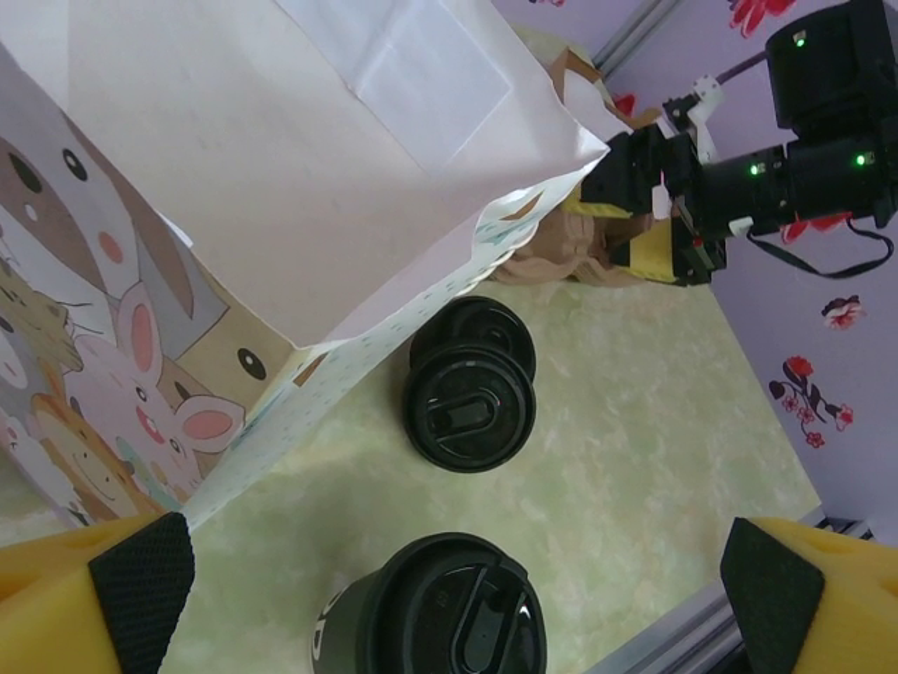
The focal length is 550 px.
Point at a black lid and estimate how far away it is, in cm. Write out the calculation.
Pixel: (459, 611)
Edge pixels: (380, 604), (538, 604)
Apparent span = 538 − 380 = 158 px
Actual span ≈ 6.9 cm
Depth = focal length × actual span ÷ apparent span = 550 × 6.9 ÷ 158 = 24.0 cm
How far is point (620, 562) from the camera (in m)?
0.437
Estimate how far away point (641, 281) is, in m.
0.570
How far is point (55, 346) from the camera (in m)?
0.129
